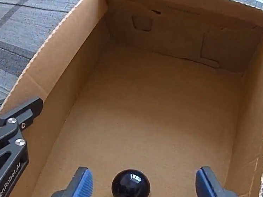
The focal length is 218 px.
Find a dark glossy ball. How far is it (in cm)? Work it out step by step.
Position in the image: (131, 187)
Opposite edges: (111, 191), (149, 184)
Size in pixels = √((149 − 111)² + (191 − 184)²) = 39 px
True size ≈ 3.7 cm
Distance = focal length × true size / size in pixels = 218 × 3.7 / 39 = 20.7 cm
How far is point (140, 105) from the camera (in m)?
0.28
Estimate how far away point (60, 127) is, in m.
0.26
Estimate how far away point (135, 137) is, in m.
0.26
